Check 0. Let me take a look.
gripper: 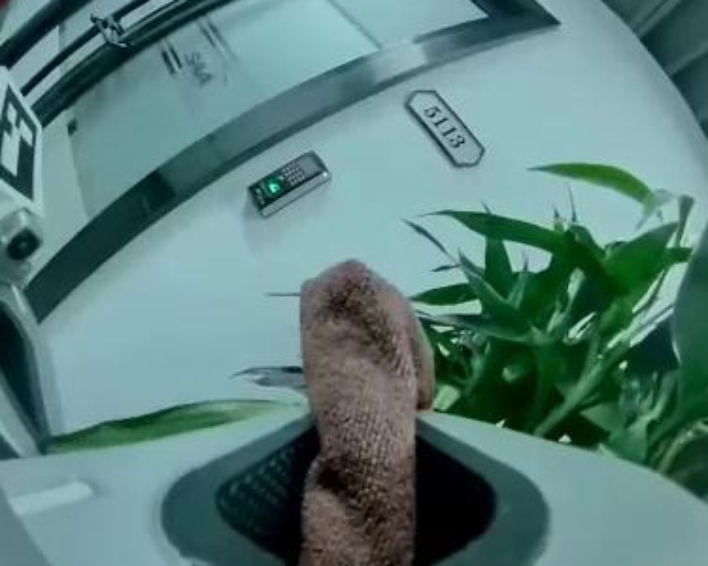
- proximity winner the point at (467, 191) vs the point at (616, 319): The point at (616, 319).
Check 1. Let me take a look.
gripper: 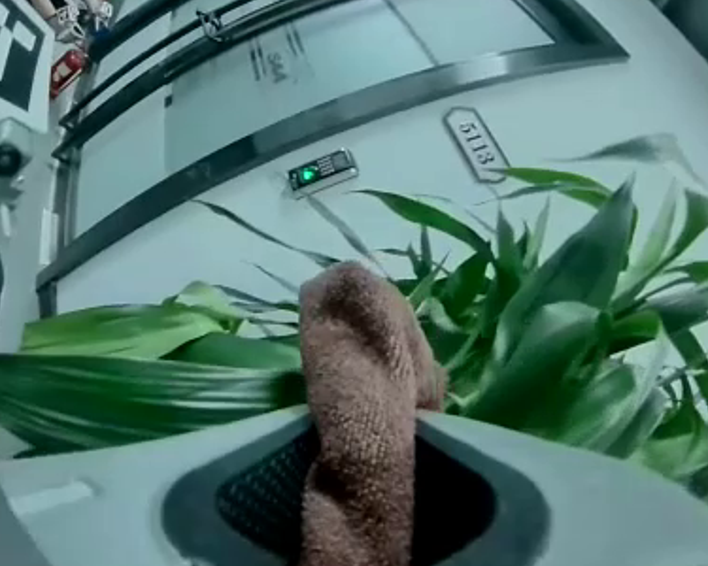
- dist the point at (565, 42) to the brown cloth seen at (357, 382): 1.383 m.
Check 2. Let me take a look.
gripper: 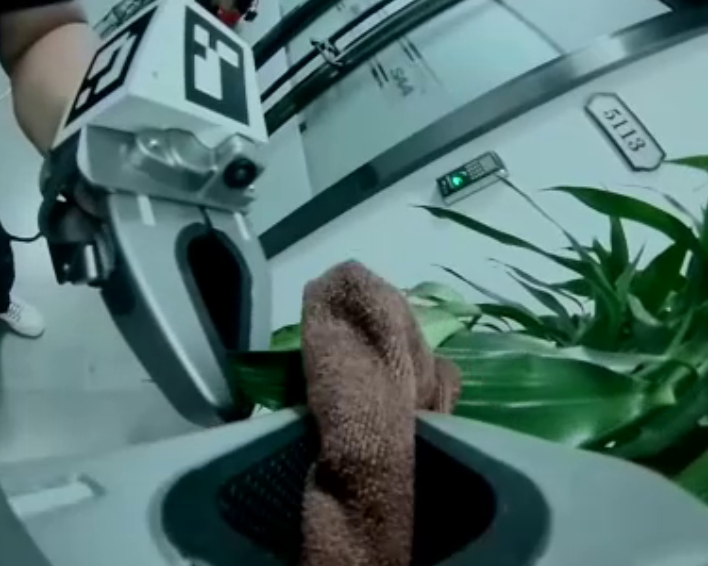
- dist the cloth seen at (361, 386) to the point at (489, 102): 0.958 m.
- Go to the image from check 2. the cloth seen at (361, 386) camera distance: 0.083 m.
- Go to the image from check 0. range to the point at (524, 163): 0.663 m.
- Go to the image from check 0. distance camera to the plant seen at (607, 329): 0.212 m.
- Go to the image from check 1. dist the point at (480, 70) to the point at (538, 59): 0.232 m.
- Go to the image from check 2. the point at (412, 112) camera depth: 0.930 m.
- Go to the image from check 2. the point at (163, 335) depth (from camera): 0.094 m.
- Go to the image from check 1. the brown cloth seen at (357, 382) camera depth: 0.086 m.
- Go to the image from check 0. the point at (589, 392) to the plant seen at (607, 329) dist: 0.063 m.
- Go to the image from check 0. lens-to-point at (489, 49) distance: 0.719 m.
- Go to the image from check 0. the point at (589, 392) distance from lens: 0.197 m.
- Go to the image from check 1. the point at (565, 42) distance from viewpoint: 0.710 m.
